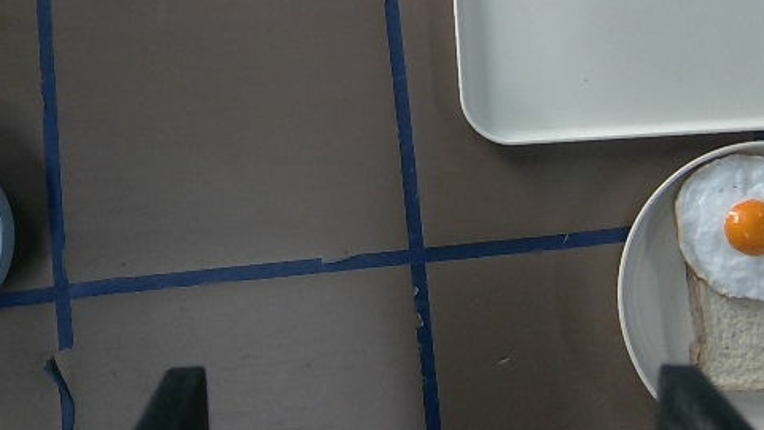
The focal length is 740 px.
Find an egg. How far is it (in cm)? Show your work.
Location: (748, 220)
Opposite edges: (748, 155), (748, 297)
Size in pixels = 297 − 155 = 142 px
Actual size ≈ 9.0 cm
Depth = focal length × actual size / size in pixels = 740 × 9.0 / 142 = 46.9 cm
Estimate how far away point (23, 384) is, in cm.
49.4
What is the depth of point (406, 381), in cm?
48.9
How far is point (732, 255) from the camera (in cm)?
46.4
